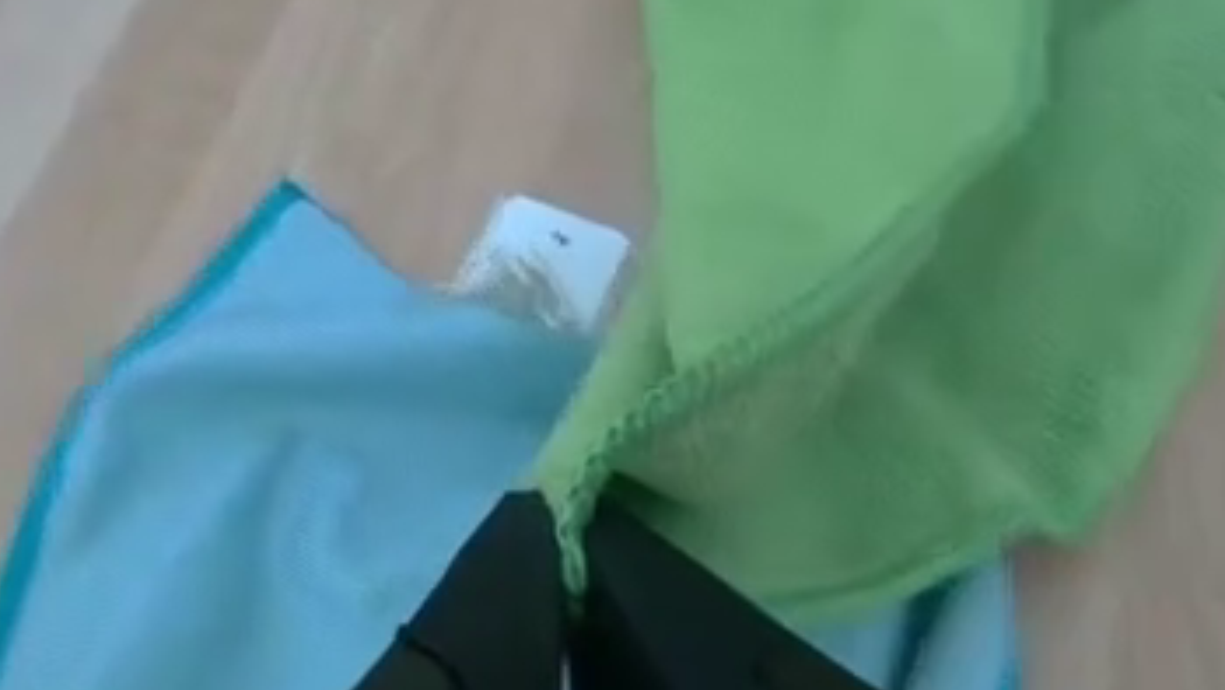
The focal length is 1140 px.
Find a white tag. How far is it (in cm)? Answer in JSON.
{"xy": [544, 257], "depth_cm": 27.6}
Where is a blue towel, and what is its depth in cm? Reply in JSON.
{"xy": [302, 432], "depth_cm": 25.0}
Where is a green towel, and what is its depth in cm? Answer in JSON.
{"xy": [974, 78], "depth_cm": 24.6}
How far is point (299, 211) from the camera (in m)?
0.29
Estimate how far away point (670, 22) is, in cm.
27.7
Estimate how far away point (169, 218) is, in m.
0.30
